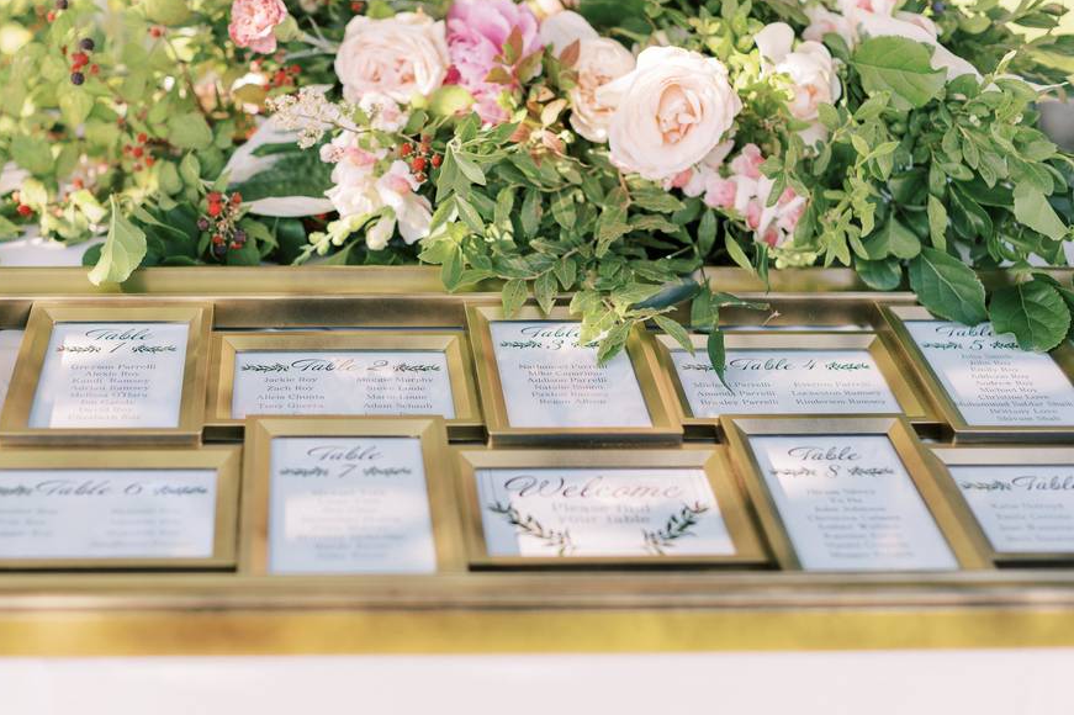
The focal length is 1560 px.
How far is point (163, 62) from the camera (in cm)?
116.3
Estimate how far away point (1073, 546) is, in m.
0.945
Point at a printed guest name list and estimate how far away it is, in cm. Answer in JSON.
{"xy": [564, 379], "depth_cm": 103.0}
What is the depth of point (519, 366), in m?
1.037
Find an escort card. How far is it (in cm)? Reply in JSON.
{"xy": [86, 515], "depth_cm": 91.7}
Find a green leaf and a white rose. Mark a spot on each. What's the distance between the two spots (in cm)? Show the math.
Green leaf: at (899, 70), depth ~ 106.9 cm
White rose: at (668, 112), depth ~ 103.2 cm
Gap in the image plane ~ 16.6 cm
Depth gap = 106.9 - 103.2 = 3.7 cm
Total distance = sqrt(gap in the image plane**2 + depth gap**2) = sqrt(16.6**2 + 3.7**2) = 17.0 cm
